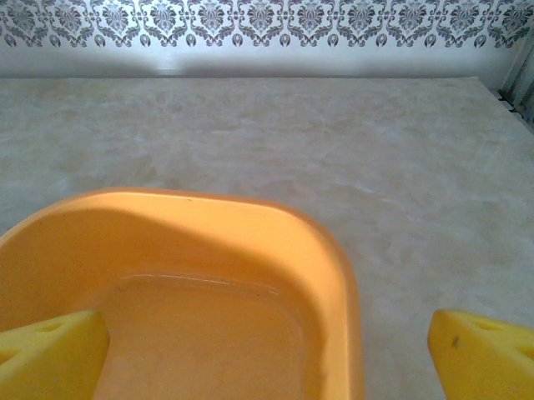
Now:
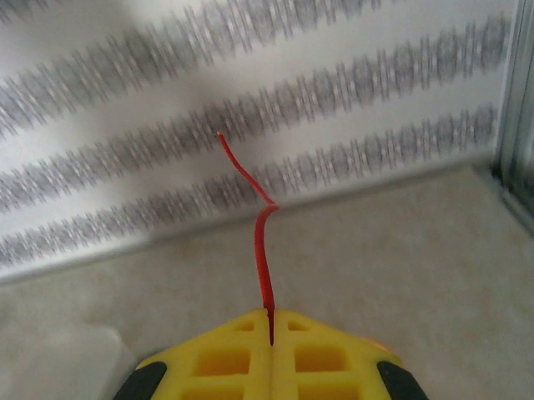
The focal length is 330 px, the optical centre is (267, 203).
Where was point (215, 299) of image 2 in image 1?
[55, 149]
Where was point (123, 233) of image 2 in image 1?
out of view
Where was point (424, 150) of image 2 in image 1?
[428, 33]
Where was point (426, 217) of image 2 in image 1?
[411, 114]
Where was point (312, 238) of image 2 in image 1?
[240, 108]
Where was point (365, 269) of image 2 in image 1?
[307, 153]
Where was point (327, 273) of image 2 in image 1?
[246, 148]
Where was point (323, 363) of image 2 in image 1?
on the gripper
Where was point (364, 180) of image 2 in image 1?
[335, 59]
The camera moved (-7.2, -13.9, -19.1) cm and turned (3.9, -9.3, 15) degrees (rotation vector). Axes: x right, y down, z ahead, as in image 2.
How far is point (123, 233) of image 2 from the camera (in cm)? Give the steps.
Same point in image 1: out of view, so can't triangulate
Depth ≈ 69.1 cm
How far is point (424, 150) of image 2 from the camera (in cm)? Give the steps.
Same point in image 1: (428, 33)
Lens distortion: small
Without the rotation = (428, 33) rotated by (-3.9, 9.3, -15) degrees = (441, 3)
Disparity in y = 3 − 150 = -147 px
Pixels from centre = 3 − 203 = -200 px
Depth = (focal length × move down − pixels from centre × move ahead) / disparity = (330 × (-13.9) − (-200) × (-19.1)) / (-147) = (-4587 − 3820) / (-147) = -8407 / (-147) = 57.2 cm
